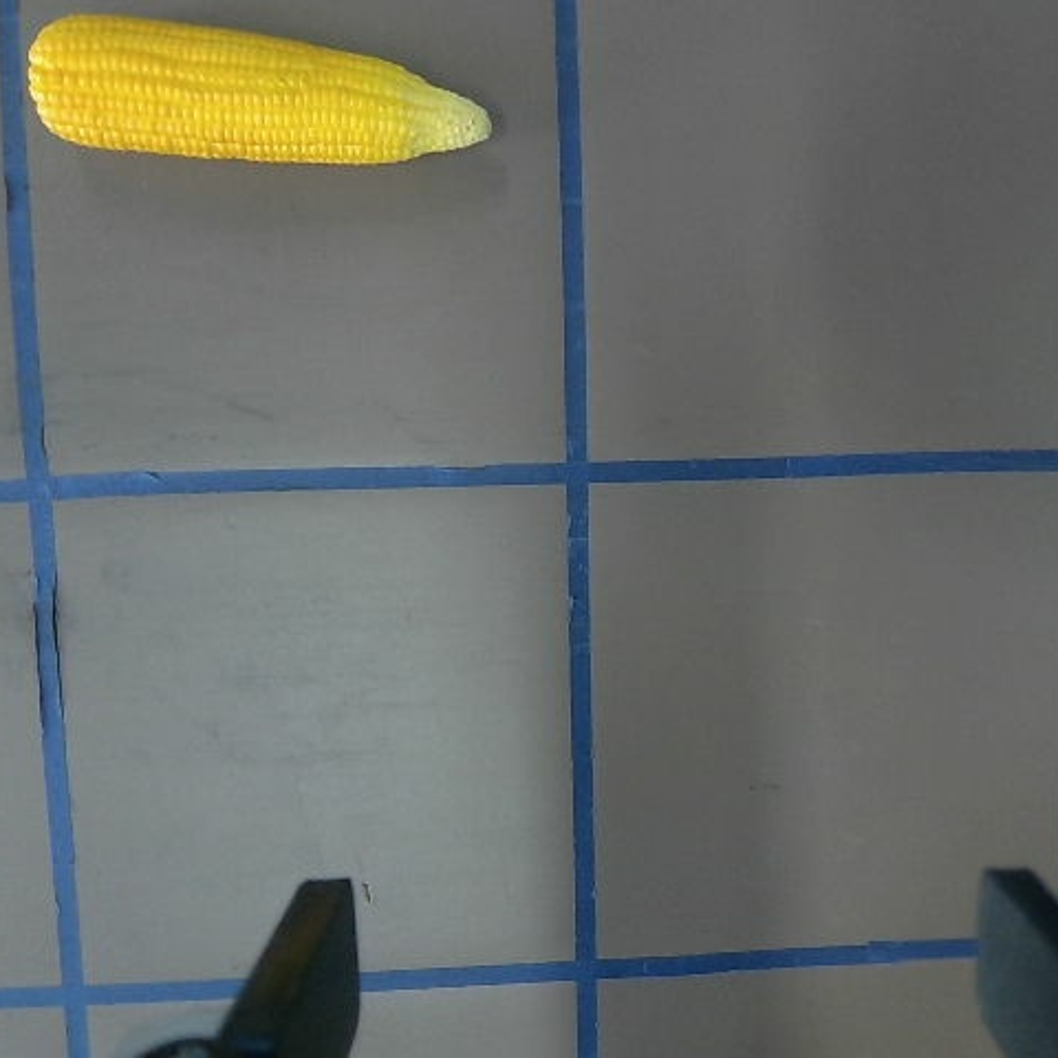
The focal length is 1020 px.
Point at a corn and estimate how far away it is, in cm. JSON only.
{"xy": [245, 122], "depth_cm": 40.7}
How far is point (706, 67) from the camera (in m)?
0.45
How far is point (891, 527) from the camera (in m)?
0.48
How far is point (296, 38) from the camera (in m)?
0.44
